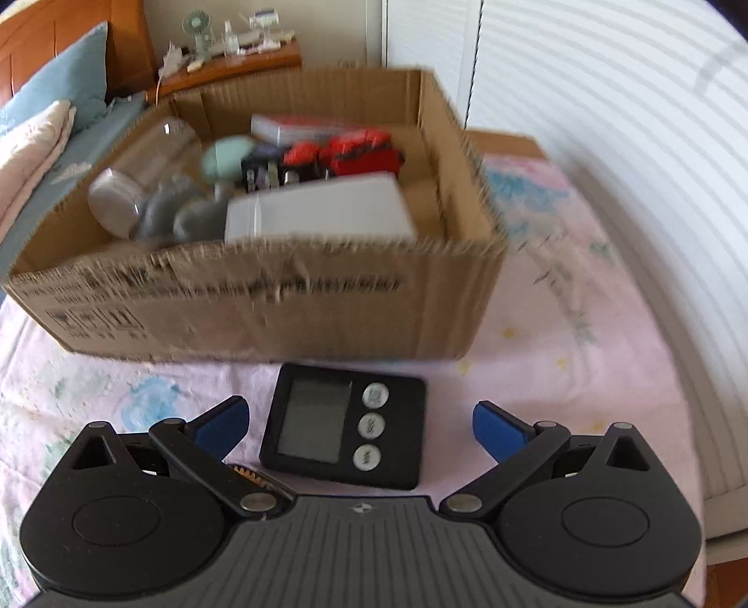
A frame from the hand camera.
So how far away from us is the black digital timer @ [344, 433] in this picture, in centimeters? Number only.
14.2
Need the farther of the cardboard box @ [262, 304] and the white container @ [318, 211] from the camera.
white container
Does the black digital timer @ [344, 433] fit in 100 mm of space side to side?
yes
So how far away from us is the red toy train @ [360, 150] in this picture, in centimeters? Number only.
19.5
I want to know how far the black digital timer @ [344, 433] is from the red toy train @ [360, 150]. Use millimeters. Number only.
160
